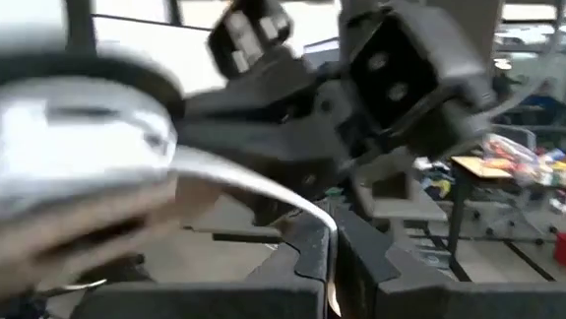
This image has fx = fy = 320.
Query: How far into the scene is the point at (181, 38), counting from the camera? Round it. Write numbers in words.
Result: Two hundred eighty-one centimetres
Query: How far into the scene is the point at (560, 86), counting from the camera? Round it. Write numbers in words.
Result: Three hundred twenty-two centimetres
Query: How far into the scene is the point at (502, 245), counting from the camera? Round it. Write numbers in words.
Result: Two hundred seventy-five centimetres
